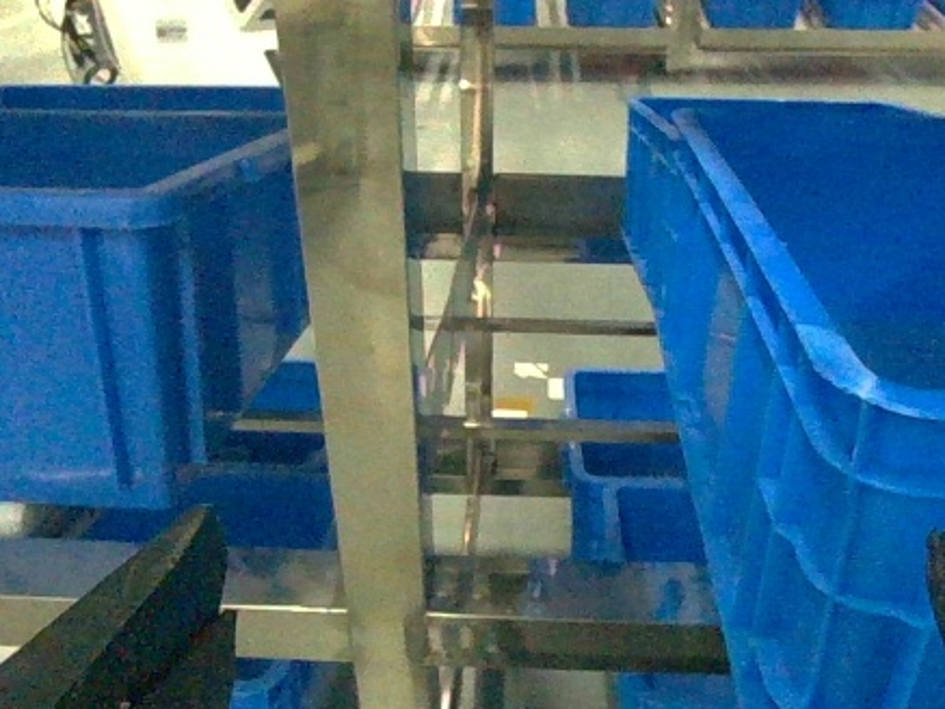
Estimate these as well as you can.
[INFO] forward reach from fingertips to the big dark blue ribbed crate at pixel <44, 288> (centimetres): 29.8
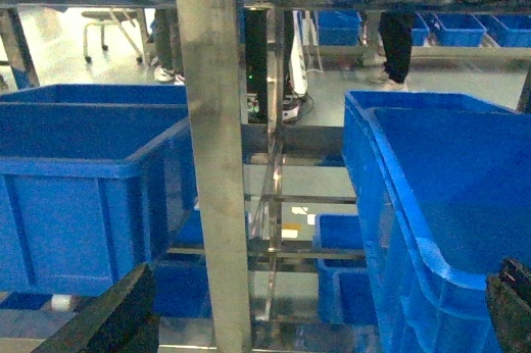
[INFO] forward reach from fingertips to the big dark blue ribbed crate at pixel <75, 195> (centimetres): 29.6
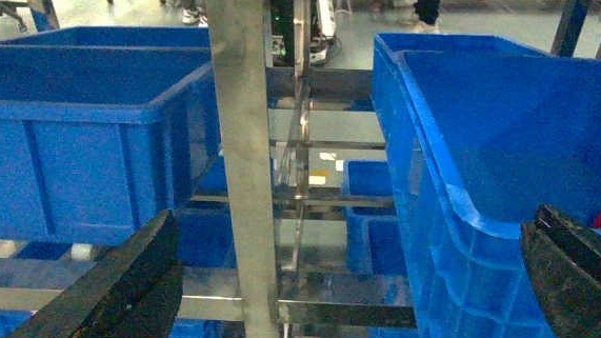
[INFO] forward reach from fingertips to the big dark blue ribbed crate at pixel <99, 139> (centimetres): 29.5
